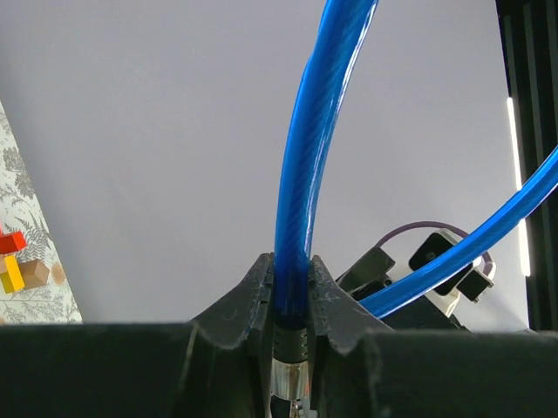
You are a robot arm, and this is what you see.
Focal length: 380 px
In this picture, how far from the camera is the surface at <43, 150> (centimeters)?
~69.1 cm
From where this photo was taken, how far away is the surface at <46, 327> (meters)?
~0.035 m
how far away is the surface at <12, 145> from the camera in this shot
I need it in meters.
~0.640 m
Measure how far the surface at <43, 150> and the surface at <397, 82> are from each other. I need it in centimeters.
~67.6 cm
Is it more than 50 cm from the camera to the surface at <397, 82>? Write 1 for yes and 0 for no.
1
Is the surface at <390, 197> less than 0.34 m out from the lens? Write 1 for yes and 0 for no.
0
